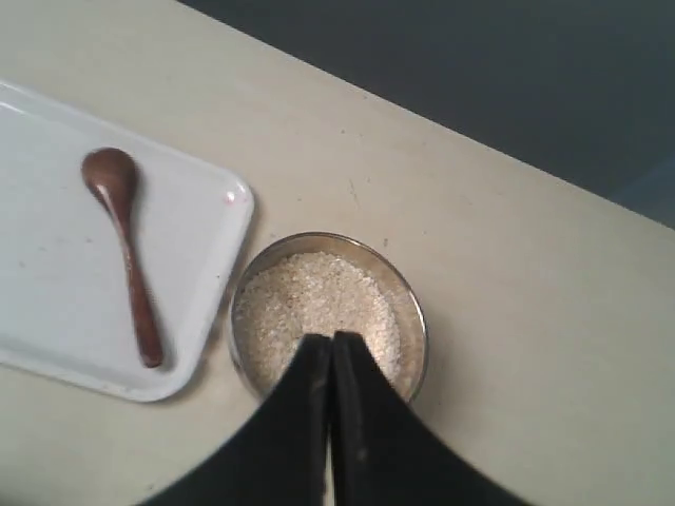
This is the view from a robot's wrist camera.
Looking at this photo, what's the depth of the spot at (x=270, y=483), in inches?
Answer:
2.5in
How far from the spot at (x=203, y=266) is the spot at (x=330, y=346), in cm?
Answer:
30.3cm
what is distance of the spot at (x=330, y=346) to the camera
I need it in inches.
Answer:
4.2in
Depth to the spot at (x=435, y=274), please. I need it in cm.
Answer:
47.1cm
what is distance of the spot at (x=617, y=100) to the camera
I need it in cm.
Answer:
77.6cm
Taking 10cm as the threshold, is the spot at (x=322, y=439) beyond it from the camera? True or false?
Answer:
false
